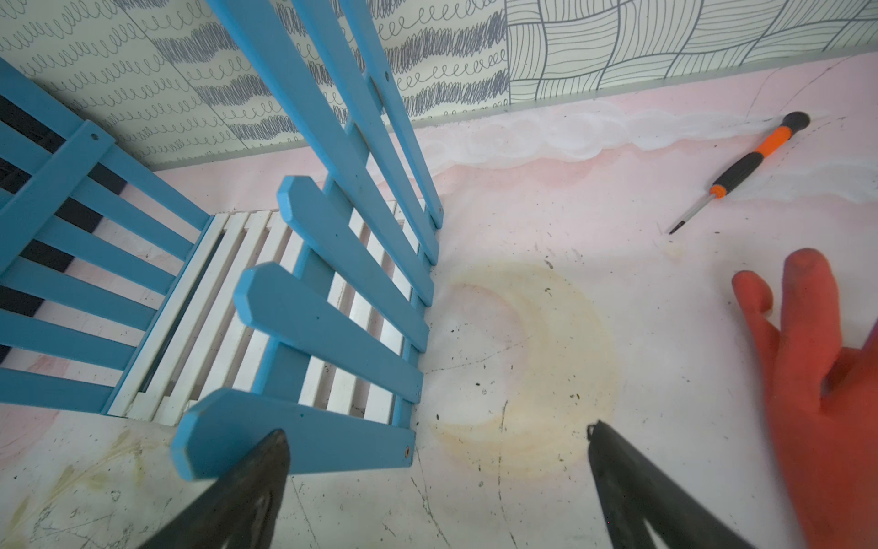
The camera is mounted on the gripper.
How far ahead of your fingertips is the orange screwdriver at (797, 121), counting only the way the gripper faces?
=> Something like 20.5 cm.
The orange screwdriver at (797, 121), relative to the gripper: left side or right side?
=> That's right.
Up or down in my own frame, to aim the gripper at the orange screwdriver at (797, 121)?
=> Shift up.
